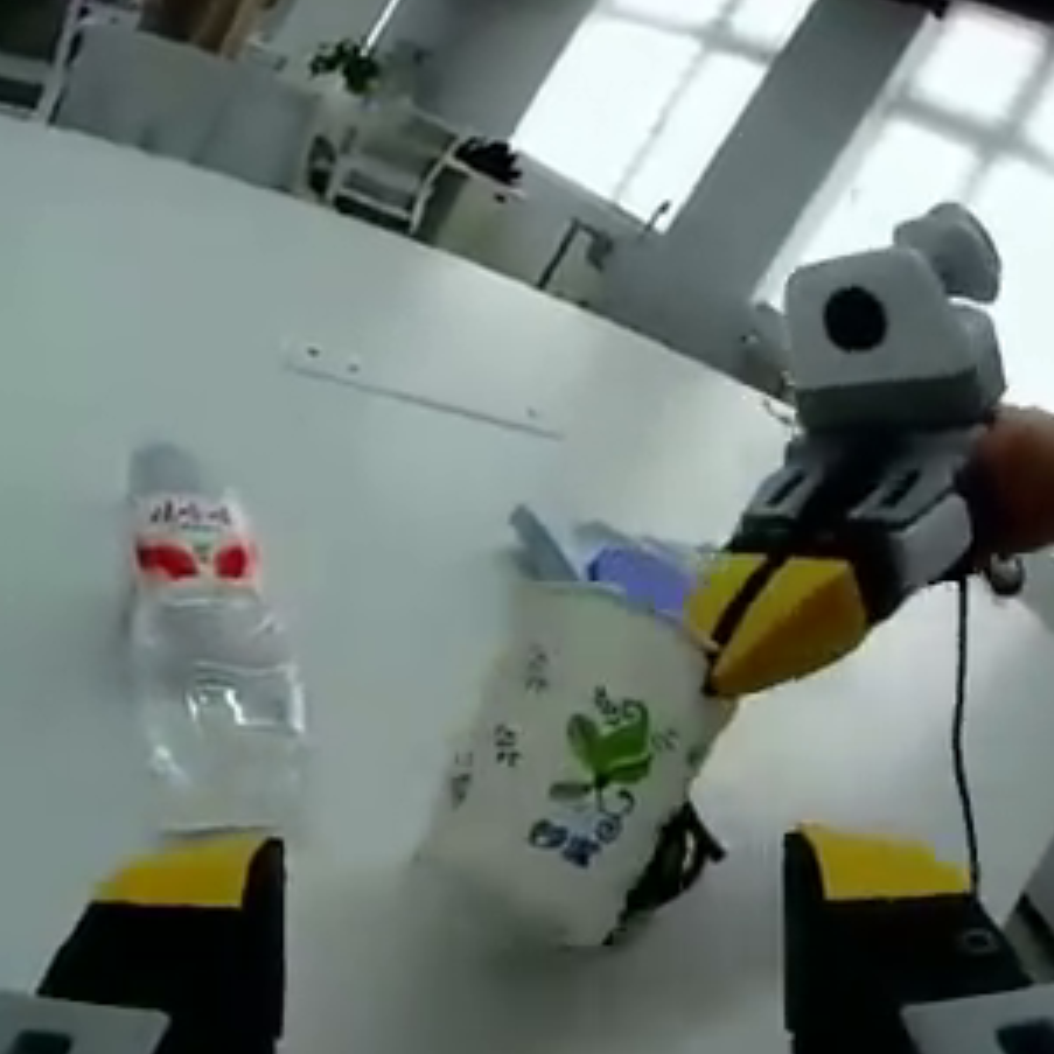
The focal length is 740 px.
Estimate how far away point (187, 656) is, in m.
0.215
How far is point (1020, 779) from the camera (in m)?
0.624
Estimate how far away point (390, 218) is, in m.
3.245
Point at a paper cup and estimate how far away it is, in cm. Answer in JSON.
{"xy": [597, 726], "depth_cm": 17.0}
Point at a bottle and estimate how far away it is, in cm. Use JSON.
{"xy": [208, 646], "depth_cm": 21.8}
